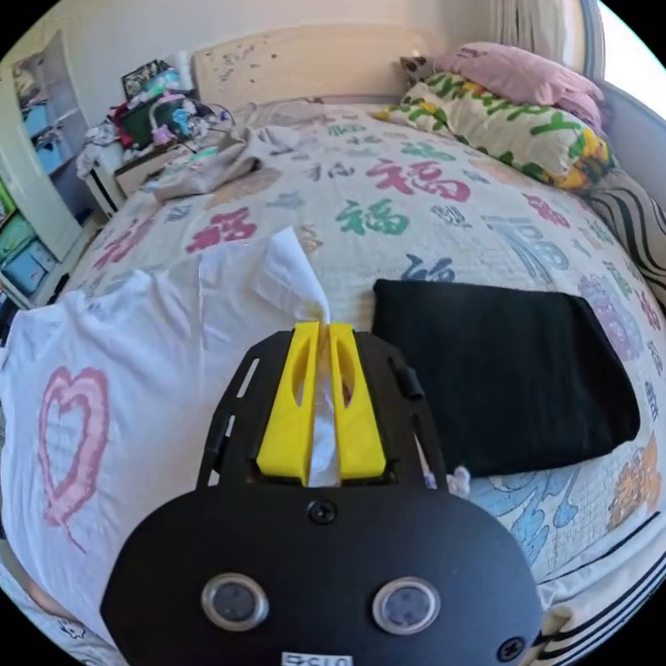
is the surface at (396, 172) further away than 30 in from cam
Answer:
nope
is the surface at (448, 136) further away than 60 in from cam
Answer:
nope
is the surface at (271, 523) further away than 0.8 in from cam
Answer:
yep
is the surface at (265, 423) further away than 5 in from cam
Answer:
nope
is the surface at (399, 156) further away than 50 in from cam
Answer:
nope
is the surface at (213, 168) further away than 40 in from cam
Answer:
nope
